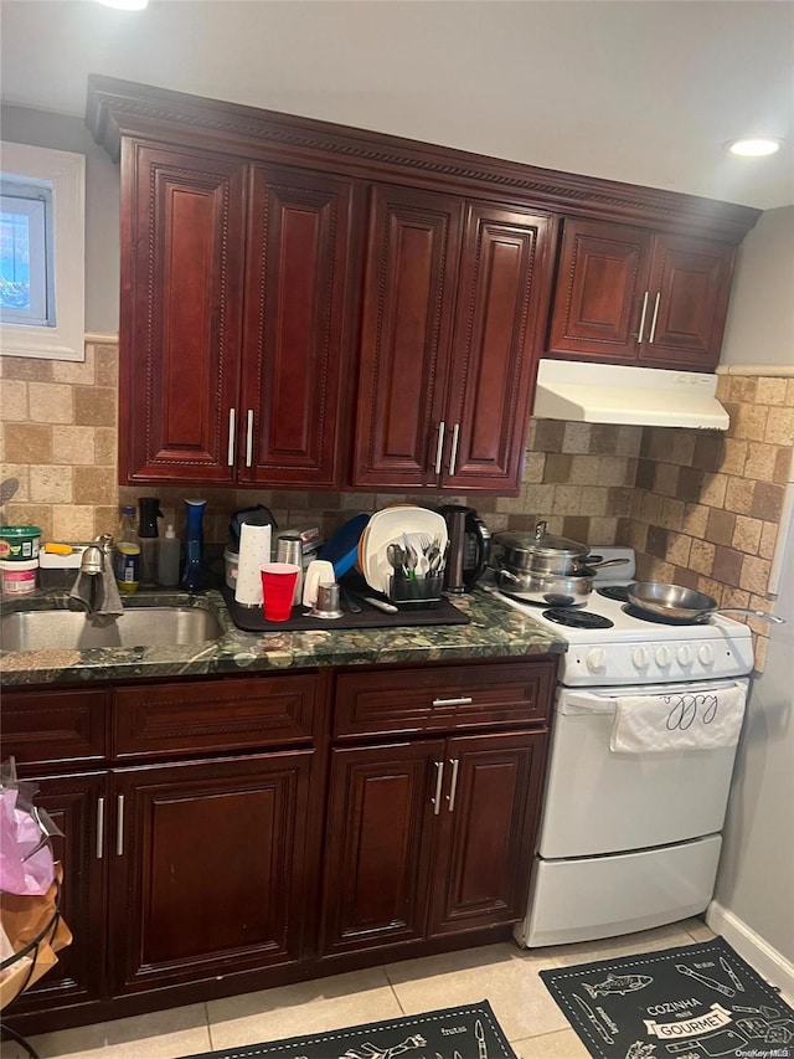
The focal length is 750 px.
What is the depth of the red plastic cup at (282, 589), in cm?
206.2
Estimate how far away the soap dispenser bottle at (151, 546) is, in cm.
231.8
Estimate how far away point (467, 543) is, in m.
2.535
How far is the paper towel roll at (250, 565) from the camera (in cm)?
213.5
